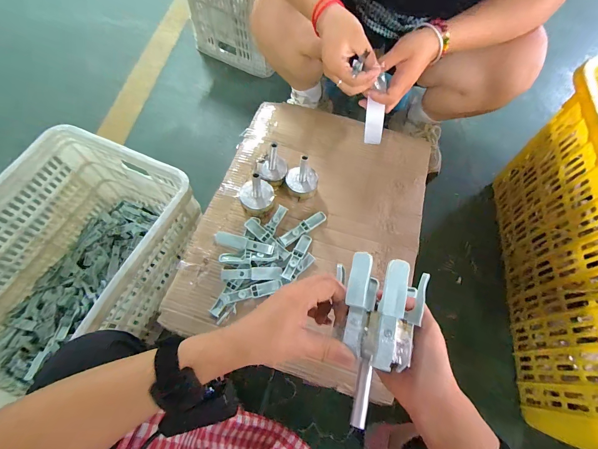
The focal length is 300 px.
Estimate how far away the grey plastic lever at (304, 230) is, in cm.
55.3
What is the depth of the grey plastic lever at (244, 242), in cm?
51.0
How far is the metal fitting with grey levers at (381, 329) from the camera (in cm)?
30.9
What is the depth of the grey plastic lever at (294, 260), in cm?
52.6
